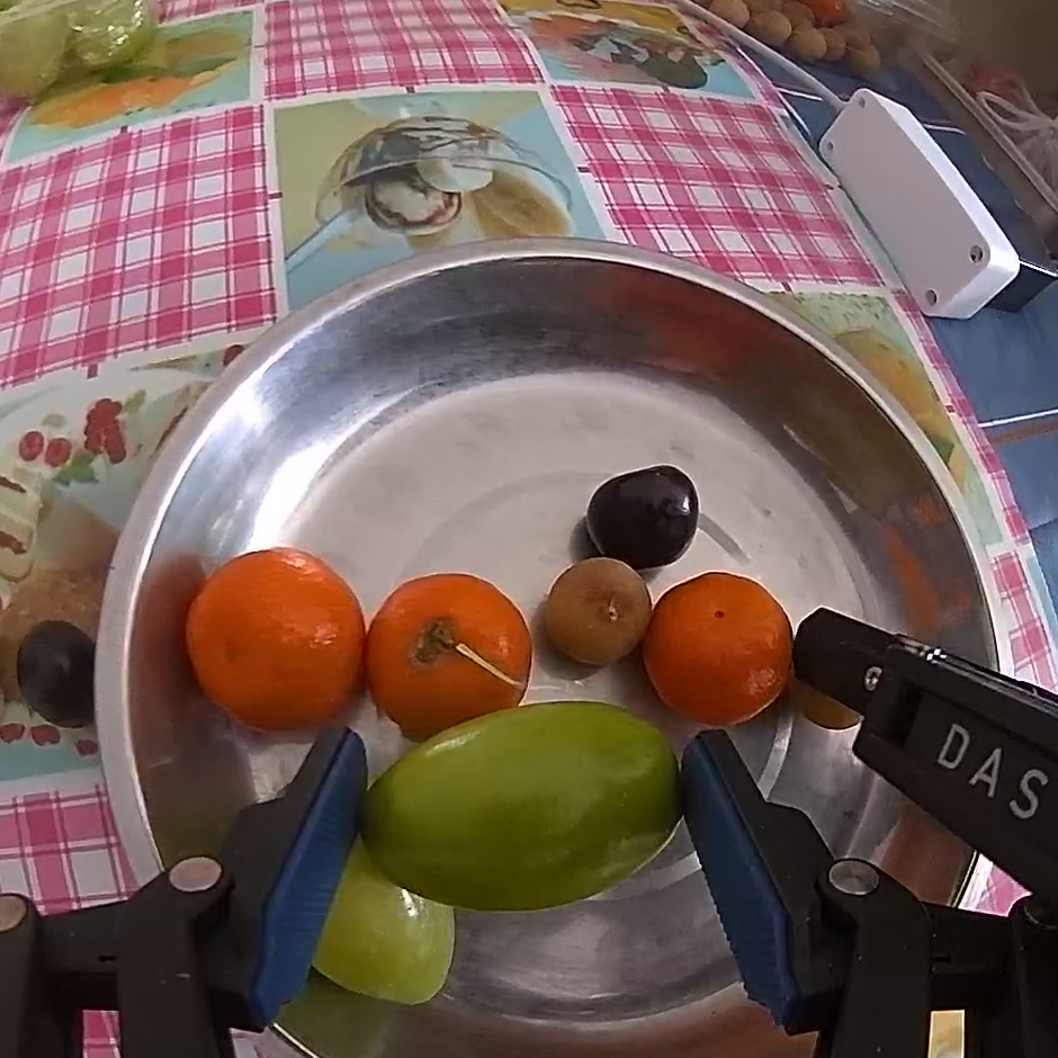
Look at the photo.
Using a camera-centered coordinate system with x right, y down, z forward, where is the dark plum, in centimetres?
(3.1, -1.0, 16.9)

